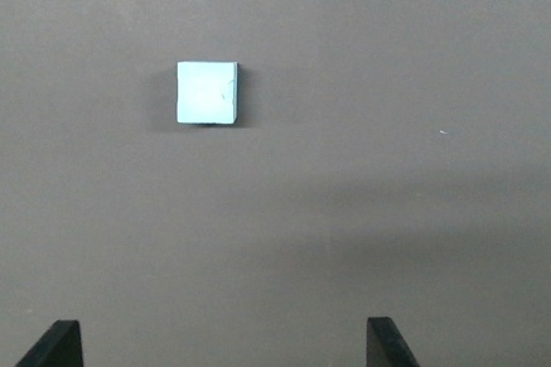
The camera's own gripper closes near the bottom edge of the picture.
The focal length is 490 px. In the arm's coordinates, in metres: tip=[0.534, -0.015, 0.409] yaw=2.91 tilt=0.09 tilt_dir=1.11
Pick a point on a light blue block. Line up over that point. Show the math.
Light blue block: pixel (207, 83)
Where the gripper would land: (255, 157)
Gap right in the picture ≈ -0.047 m
Gap up in the picture ≈ 0.086 m
Picture right, in the arm's axes = (cos(yaw), sin(yaw)) = (cos(2.91), sin(2.91)) = (-0.973, 0.230)
Picture up, in the arm's axes = (-sin(yaw), cos(yaw)) = (-0.230, -0.973)
Move = gap right * picture right + gap up * picture up = -0.047 * (-0.973, 0.230) + 0.086 * (-0.230, -0.973) = (0.026, -0.094) m
Goal = tip + move = (0.534, -0.015) + (0.026, -0.094) = (0.560, -0.109) m
Length of the move = sqrt(0.026^2 + (-0.094)^2) = 0.098 m
Lined up before moving (within 0.02 m)? 0.098 >= 0.02, so no
